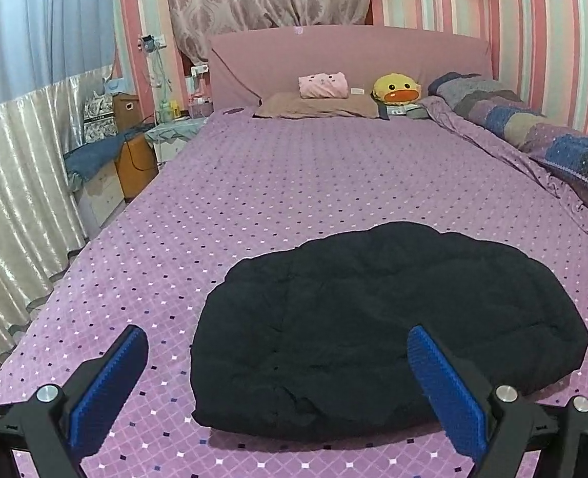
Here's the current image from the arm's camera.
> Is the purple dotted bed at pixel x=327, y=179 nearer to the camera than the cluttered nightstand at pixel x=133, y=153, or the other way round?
the purple dotted bed
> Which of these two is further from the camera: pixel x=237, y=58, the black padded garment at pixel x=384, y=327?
pixel x=237, y=58
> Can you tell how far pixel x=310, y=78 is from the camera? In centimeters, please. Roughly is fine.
173 centimeters
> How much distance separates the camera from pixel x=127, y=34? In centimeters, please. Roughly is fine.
176 centimeters
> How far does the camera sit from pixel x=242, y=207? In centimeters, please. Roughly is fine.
81 centimeters
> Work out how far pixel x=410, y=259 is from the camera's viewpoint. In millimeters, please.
422 millimeters
